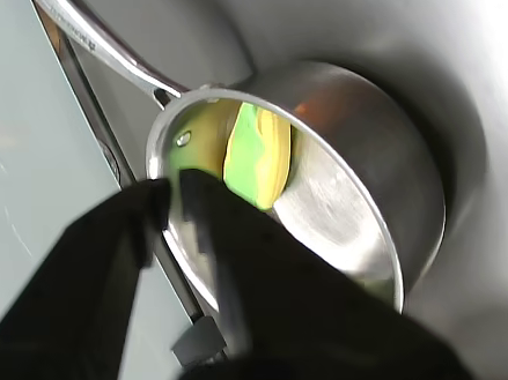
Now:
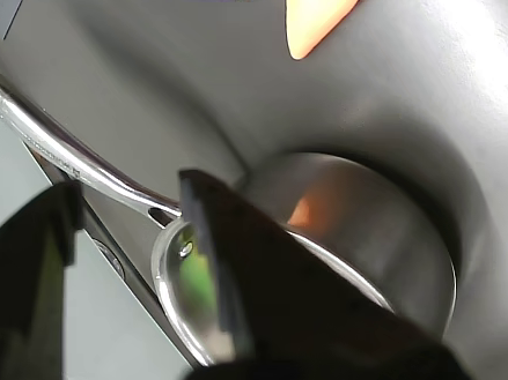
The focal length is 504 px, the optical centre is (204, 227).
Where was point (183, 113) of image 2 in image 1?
[205, 14]
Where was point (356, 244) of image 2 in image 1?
[350, 141]
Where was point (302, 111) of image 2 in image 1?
[319, 24]
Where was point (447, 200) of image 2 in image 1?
[447, 133]
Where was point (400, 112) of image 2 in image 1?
[413, 37]
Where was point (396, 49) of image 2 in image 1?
out of view
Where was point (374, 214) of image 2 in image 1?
[372, 122]
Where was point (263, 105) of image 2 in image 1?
[282, 14]
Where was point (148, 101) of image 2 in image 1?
out of view
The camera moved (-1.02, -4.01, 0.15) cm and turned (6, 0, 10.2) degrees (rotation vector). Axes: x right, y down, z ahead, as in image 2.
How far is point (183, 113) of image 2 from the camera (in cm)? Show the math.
Same point in image 1: (205, 14)
Lens distortion: too large to triangulate
Depth ~ 39.8 cm
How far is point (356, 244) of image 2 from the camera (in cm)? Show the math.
Same point in image 1: (350, 141)
Lens distortion: too large to triangulate
Depth ~ 25.3 cm
